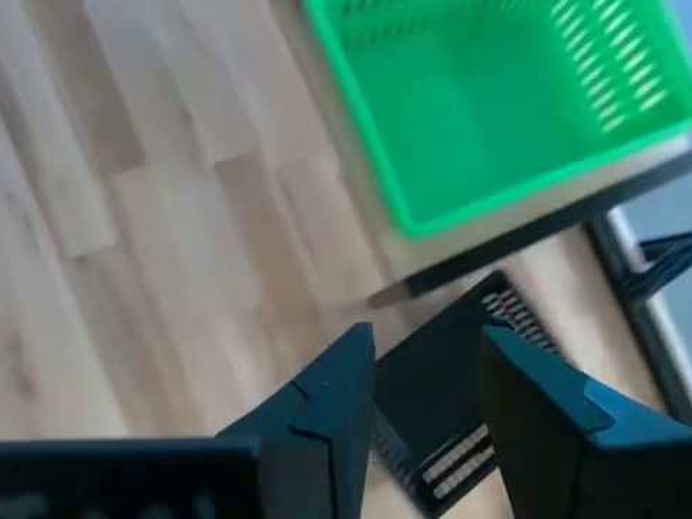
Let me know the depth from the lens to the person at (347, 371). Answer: person not visible
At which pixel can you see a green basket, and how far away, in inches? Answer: (493, 100), 9.8 inches
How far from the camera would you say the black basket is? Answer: about 14.9 inches
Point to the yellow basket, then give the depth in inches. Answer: no yellow basket in view
